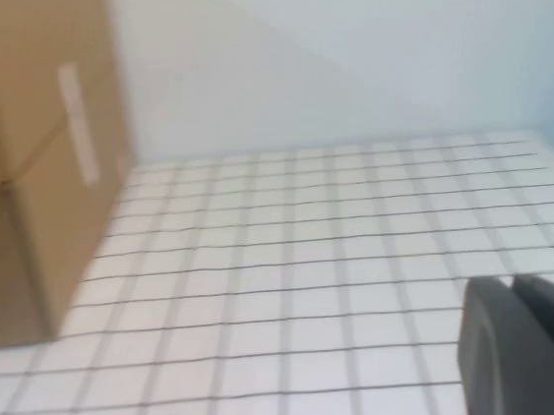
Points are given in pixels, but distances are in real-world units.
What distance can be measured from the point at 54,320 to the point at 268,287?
0.567 ft

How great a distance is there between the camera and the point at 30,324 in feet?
1.541

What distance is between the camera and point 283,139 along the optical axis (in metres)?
0.768

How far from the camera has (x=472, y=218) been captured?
0.576 m

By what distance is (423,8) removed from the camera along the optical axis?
26.96 inches

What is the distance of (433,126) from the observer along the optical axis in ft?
2.487

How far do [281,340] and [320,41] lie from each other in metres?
0.396

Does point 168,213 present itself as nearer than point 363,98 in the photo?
Yes

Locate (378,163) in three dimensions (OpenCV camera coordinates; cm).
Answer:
(12.0, -5.2, 70.6)

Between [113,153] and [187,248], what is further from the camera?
[113,153]

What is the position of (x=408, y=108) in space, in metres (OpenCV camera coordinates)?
(0.165, -0.124, 0.747)

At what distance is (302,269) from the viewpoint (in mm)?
528

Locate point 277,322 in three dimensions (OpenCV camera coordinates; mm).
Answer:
(0, 90, 467)

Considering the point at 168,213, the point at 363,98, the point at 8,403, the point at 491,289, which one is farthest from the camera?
the point at 363,98

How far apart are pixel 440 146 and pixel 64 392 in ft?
1.681

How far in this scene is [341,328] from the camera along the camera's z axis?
17.82 inches

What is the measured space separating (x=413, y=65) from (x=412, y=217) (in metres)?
0.226

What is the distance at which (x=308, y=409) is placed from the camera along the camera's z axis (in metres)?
0.386

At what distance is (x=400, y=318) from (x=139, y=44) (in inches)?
17.84

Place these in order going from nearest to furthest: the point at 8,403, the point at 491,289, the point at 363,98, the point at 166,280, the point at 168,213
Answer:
the point at 491,289
the point at 8,403
the point at 166,280
the point at 168,213
the point at 363,98

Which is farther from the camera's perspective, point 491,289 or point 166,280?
point 166,280

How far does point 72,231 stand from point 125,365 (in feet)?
0.473

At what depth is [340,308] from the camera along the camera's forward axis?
47.5 centimetres
